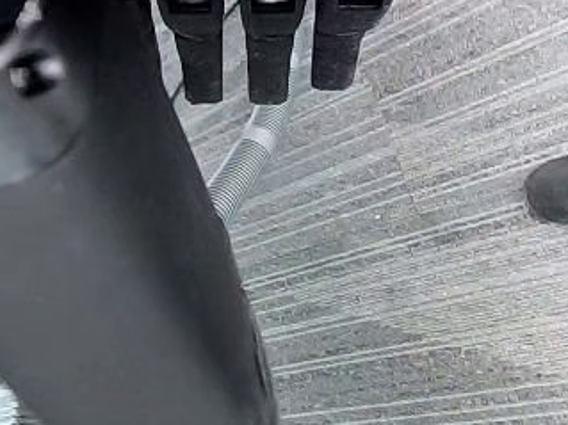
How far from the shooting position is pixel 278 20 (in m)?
0.127

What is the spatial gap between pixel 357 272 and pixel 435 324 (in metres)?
0.102

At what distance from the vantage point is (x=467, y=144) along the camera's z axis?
61.1 centimetres

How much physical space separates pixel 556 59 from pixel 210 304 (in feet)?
1.952

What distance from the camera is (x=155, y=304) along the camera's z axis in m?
0.061

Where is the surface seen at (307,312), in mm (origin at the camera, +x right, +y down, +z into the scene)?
(27, 126, 721)

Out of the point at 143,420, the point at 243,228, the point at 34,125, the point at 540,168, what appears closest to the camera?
the point at 34,125

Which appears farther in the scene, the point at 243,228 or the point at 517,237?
the point at 243,228

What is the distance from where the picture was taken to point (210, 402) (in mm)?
74

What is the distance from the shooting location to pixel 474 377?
2.089ft

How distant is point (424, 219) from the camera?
641 millimetres

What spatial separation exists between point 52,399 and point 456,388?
2.114 feet

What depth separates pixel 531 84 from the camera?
0.575m

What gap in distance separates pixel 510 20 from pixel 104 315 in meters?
0.617

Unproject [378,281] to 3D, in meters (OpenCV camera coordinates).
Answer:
(0.111, 0.081, 0.674)

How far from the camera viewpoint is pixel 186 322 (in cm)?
6.5

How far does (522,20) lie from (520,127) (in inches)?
4.42

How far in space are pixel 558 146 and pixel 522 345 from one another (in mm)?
211

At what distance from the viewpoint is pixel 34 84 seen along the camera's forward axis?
4.4 cm

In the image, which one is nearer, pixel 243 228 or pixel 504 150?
pixel 504 150

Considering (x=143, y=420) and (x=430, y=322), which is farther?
(x=430, y=322)

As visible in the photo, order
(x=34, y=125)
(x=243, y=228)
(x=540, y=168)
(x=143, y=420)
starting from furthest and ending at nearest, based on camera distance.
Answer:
(x=243, y=228) → (x=540, y=168) → (x=143, y=420) → (x=34, y=125)

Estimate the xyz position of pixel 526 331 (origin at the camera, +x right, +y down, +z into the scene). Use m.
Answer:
(0.249, 0.121, 0.608)
